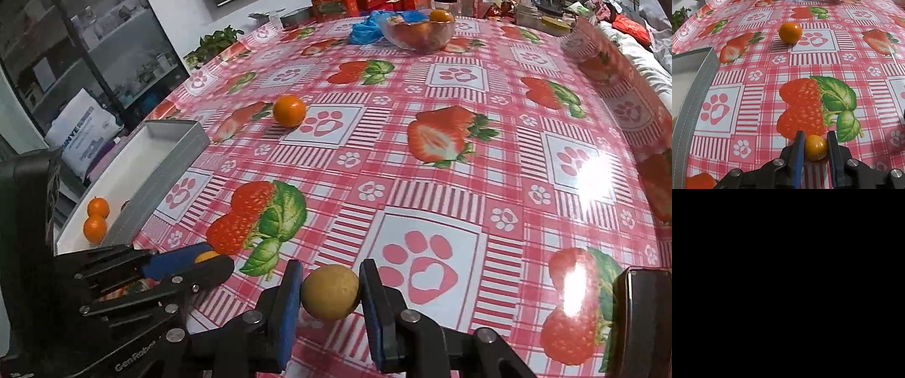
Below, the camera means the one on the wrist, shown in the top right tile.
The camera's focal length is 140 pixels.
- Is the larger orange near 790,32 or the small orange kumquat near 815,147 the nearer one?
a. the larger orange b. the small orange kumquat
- b
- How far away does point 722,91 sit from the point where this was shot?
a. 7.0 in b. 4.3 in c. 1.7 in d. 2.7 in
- a
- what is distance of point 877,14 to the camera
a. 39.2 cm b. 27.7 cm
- b
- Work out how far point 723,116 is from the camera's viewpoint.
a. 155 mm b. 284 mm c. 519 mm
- a
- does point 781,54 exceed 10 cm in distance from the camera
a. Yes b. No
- a
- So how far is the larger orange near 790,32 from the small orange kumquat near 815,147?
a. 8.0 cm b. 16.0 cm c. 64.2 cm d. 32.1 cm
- b
